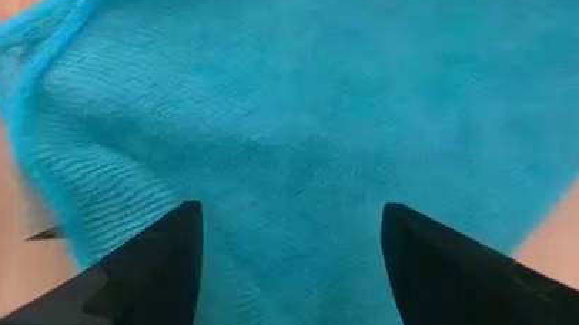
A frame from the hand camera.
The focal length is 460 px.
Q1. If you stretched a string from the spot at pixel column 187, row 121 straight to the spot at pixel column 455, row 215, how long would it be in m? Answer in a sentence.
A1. My estimate is 0.084 m.

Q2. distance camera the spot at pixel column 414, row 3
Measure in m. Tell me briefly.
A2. Maybe 0.144 m.

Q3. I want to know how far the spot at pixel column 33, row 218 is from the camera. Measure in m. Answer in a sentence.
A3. The camera is 0.128 m from the spot at pixel column 33, row 218.

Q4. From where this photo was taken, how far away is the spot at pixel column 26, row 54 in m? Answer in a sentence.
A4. I'd say 0.126 m.

